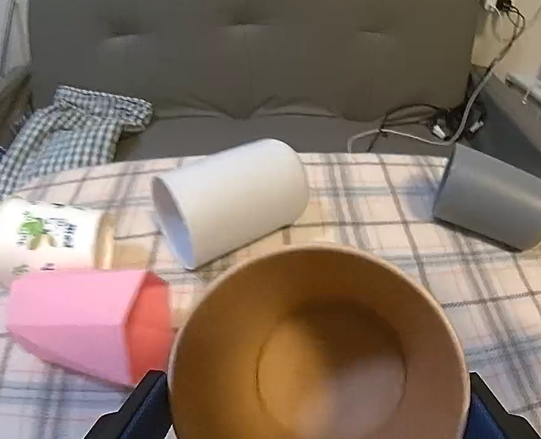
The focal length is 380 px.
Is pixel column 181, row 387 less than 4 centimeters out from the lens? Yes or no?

No.

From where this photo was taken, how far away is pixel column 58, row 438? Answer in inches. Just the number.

6.7

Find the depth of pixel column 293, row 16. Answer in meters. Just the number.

0.795

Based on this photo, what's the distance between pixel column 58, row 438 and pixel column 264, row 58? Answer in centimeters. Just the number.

85.2

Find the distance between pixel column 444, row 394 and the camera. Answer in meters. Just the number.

0.096

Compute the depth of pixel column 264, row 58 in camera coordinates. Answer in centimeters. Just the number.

84.9

